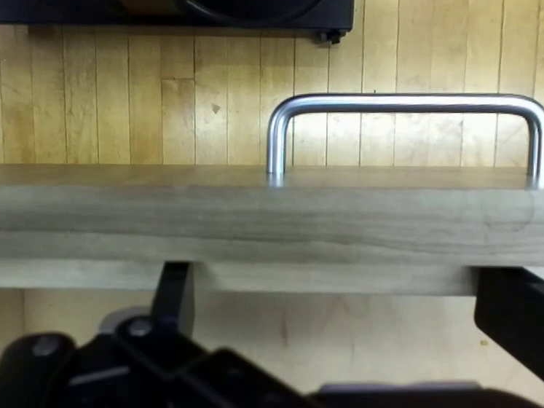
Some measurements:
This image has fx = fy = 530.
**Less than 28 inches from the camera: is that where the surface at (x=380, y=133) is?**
no

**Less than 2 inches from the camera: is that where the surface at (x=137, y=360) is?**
no

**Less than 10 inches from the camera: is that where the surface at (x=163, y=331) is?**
yes

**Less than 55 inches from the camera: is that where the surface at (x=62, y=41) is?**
yes

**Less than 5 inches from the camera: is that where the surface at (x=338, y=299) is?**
no

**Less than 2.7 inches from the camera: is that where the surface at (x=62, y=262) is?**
no

